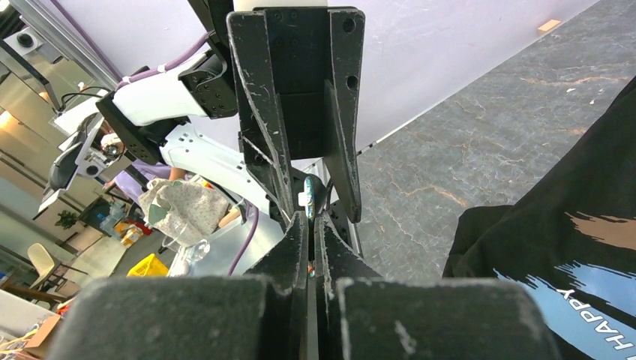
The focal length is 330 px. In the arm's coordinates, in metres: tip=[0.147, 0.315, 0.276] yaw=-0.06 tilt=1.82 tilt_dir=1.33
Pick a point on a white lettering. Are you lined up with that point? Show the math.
White lettering: at (615, 337)
Spot straight below the gripper: below the image
Error right in the image ~ 0.110 m
Error up in the image ~ 0.032 m
Image right, in the arm's axes = (cos(yaw), sin(yaw)) = (cos(-0.06), sin(-0.06)) = (0.998, -0.060)
Image up, in the arm's axes = (-sin(yaw), cos(yaw)) = (0.060, 0.998)
Move = error right * image right + error up * image up = 0.110 * (0.998, -0.060) + 0.032 * (0.060, 0.998) = (0.112, 0.025) m
Goal = tip + move = (0.147, 0.315) + (0.112, 0.025) = (0.259, 0.340) m
Distance to move = sqrt(0.112**2 + 0.025**2) = 0.115 m
Lined up (within 0.02 m)? 0.115 >= 0.02, so no
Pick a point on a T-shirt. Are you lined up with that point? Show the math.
T-shirt: at (553, 243)
Spot straight below the gripper: below the image
Error right in the image ~ 0.118 m
Error up in the image ~ 0.111 m
Image right, in the arm's axes = (cos(yaw), sin(yaw)) = (cos(-0.06), sin(-0.06)) = (0.998, -0.060)
Image up, in the arm's axes = (-sin(yaw), cos(yaw)) = (0.060, 0.998)
Move = error right * image right + error up * image up = 0.118 * (0.998, -0.060) + 0.111 * (0.060, 0.998) = (0.124, 0.104) m
Goal = tip + move = (0.147, 0.315) + (0.124, 0.104) = (0.271, 0.419) m
Distance to move = sqrt(0.124**2 + 0.104**2) = 0.162 m
Lined up (within 0.02 m)? 0.162 >= 0.02, so no
